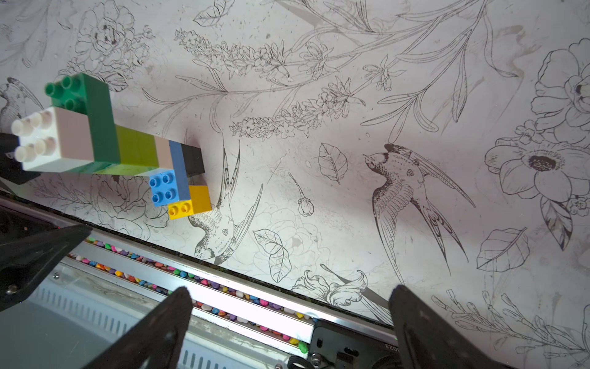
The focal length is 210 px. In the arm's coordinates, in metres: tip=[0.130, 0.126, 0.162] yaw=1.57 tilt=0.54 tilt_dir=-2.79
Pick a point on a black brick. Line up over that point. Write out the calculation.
Black brick: at (193, 160)
Where the gripper would land: (317, 232)
Error right in the image ≈ -0.155 m
Error up in the image ≈ 0.081 m
Image right, in the arm's axes = (cos(yaw), sin(yaw)) = (cos(1.57), sin(1.57)) = (0.001, 1.000)
Image up, in the arm's axes = (-sin(yaw), cos(yaw)) = (-1.000, 0.001)
Move = error right × image right + error up × image up = -0.155 × (0.001, 1.000) + 0.081 × (-1.000, 0.001) = (-0.081, -0.155) m
Goal = tip + move = (0.130, 0.126) + (-0.081, -0.155) = (0.049, -0.029) m
Length of the move = √((-0.081)² + (-0.155)²) = 0.175 m
Lined up to begin with (within 0.02 m)? 0.175 ≥ 0.02, so no
